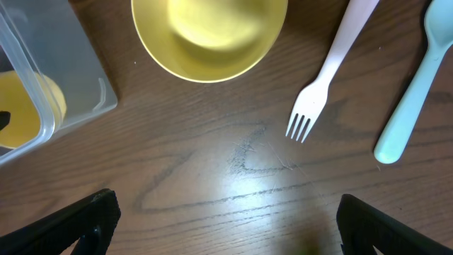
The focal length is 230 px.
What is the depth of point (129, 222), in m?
0.29
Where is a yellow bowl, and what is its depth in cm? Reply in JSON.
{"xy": [208, 38], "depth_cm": 21.7}
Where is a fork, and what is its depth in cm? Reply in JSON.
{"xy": [312, 98], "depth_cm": 21.2}
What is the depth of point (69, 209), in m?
0.07
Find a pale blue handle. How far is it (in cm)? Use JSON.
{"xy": [395, 135], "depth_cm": 20.6}
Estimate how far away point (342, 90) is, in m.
0.21
